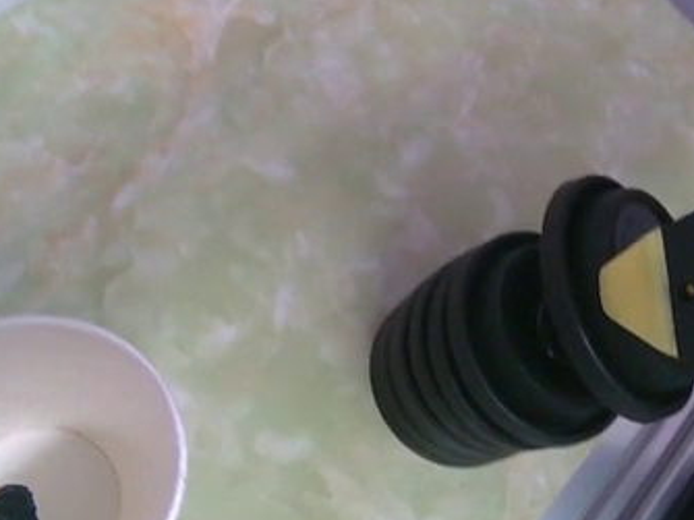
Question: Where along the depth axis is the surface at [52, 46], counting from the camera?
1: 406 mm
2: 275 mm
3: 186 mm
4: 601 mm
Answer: 1

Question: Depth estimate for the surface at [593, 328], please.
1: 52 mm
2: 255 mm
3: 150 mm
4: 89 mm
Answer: 2

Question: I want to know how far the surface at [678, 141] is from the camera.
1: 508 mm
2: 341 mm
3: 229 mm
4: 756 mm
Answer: 1

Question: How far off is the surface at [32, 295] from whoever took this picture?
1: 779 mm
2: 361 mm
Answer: 2

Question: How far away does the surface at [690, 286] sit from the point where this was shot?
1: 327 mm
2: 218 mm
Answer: 2

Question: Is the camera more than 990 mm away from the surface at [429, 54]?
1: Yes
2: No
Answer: 2

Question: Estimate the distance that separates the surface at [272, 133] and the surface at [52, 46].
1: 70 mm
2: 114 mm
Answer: 2

